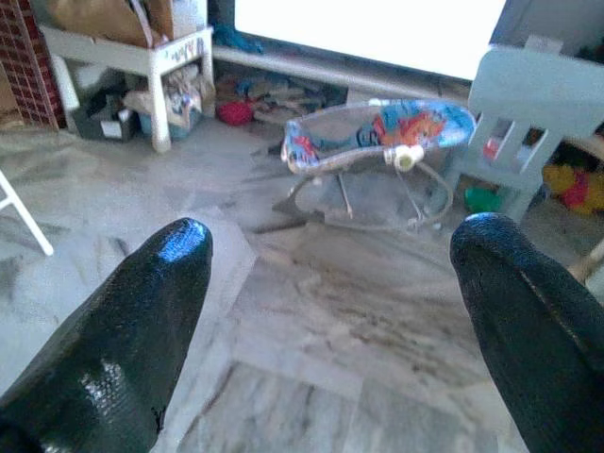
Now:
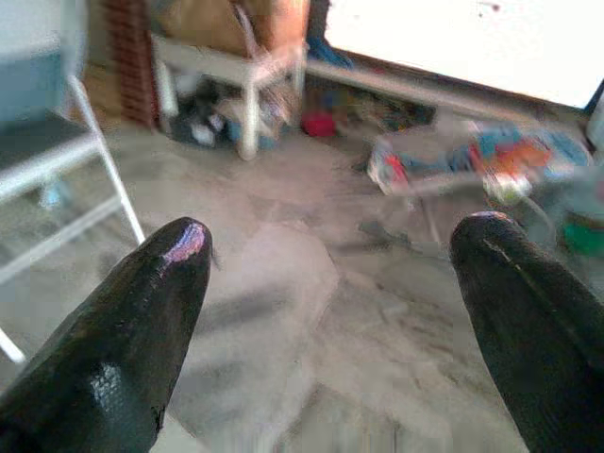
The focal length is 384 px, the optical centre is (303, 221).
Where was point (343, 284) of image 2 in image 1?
[259, 263]
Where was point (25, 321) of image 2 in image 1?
out of view
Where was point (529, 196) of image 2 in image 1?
[427, 164]
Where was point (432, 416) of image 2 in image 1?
[343, 375]
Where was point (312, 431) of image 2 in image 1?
[228, 405]
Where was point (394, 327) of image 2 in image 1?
[308, 298]
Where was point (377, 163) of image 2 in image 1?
[287, 145]
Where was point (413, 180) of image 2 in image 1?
[323, 158]
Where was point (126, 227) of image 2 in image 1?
[26, 231]
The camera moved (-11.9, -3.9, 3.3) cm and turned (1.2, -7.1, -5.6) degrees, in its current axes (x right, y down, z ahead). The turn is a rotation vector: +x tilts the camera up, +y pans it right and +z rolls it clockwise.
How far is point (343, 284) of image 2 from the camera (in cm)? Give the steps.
In image 1: (259, 263)
Lens distortion: small
Corrected for the turn = (259, 263) rotated by (-1.2, 7.1, 5.6) degrees = (302, 269)
Shift in x = 302 - 343 = -41 px
Pixels from centre = 302 - 303 = -1 px
Depth = (focal length * move right - pixels from centre * move ahead) / shift = (384 * (-11.9) - (-1) * 3.3) / (-41) = (-4569.6 - (-3.3)) / (-41) = -4566.3 / (-41) = 111.4 cm
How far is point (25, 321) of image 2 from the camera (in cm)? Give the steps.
In image 1: out of view, so can't triangulate
Depth by eye ~ 91.1 cm
